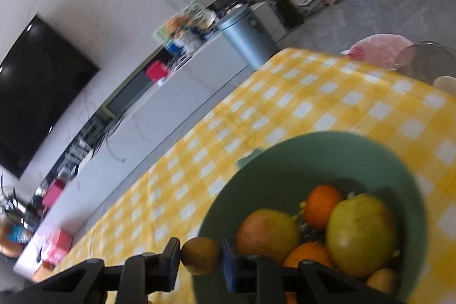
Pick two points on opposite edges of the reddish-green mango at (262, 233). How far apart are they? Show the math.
Physical span ≈ 5.9 cm
Edge pixels: (238, 227), (299, 242)
Span in the image = sqrt((299 - 238)^2 + (242 - 227)^2) = 63 px
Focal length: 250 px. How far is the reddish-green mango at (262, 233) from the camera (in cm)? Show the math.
Distance = focal length * physical span / span in the image = 250 * 5.9 / 63 = 23.4 cm
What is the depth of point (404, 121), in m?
0.221
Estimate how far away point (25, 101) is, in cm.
149.6
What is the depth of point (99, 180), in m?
1.810
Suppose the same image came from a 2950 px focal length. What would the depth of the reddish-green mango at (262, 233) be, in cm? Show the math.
Distance = focal length * physical span / span in the image = 2950 * 5.9 / 63 = 276.3 cm
